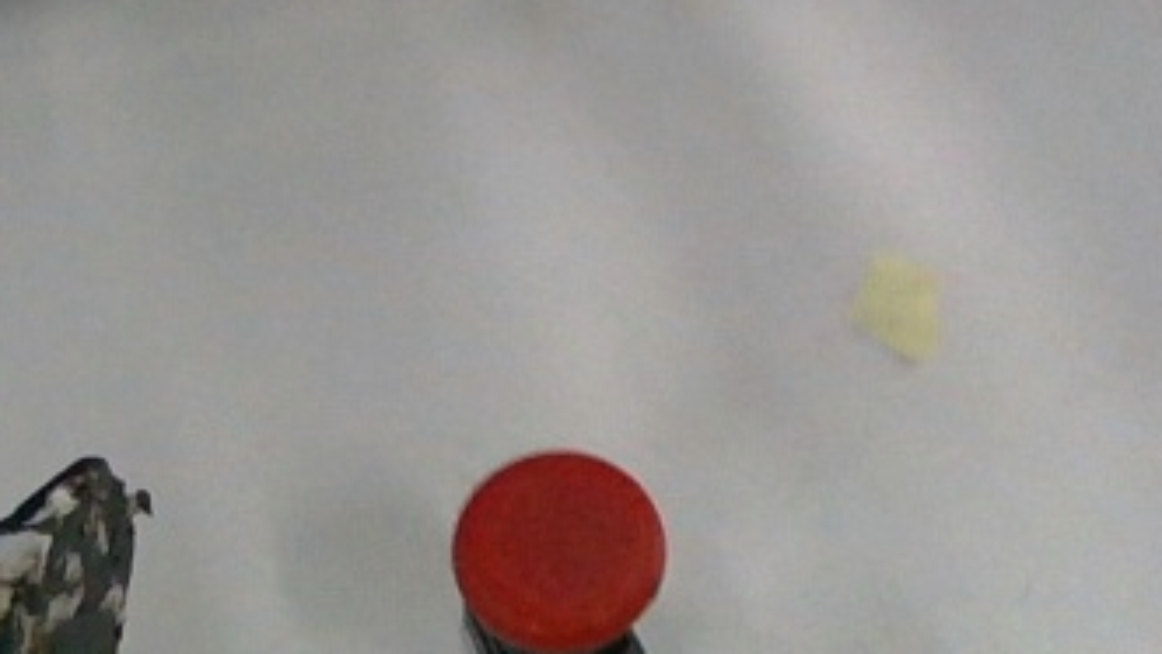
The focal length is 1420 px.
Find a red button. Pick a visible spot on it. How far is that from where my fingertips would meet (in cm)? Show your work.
Where the fingertips would meet: at (729, 503), depth: about 10.0 cm
Red button: at (558, 536), depth: about 24.9 cm
Ahead = object depth - fingertip depth = 24.9 - 10.0 = 14.9 cm
Right of the fingertips: about -1.7 cm
Down from the fingertips: about 4.0 cm
Distance = sqrt(ahead^2 + right^2 + down^2) = sqrt(14.9^2 + (-1.7)^2 + 4.0^2) = 15.5 cm
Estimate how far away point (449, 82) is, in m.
0.44
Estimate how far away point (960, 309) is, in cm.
38.5
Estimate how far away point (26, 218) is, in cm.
38.9
